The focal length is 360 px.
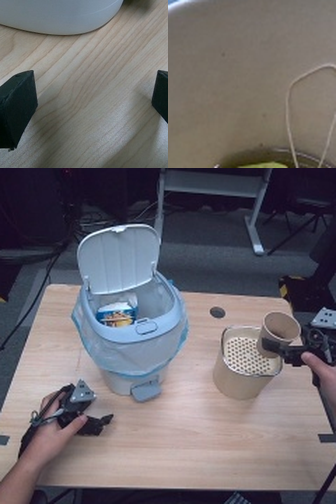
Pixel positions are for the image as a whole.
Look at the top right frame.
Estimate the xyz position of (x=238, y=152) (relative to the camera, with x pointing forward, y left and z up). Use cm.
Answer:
(13.7, 0.5, -2.6)

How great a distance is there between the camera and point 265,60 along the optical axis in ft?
0.36

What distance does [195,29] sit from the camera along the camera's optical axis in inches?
3.66

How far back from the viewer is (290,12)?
99 mm

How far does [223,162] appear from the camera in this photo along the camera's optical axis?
5.35 inches

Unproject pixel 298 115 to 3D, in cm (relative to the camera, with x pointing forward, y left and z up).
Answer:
(12.7, -1.6, -1.1)

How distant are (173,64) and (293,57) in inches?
1.47

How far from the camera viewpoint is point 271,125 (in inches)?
5.20

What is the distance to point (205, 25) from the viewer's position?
9.4cm

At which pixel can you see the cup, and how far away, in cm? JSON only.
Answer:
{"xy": [296, 157], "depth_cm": 13.9}

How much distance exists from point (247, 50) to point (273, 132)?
0.04m

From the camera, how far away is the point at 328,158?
0.13 meters

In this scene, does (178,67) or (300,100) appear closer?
(178,67)

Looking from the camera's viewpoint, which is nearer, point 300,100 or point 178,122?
point 178,122

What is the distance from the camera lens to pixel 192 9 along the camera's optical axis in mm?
91
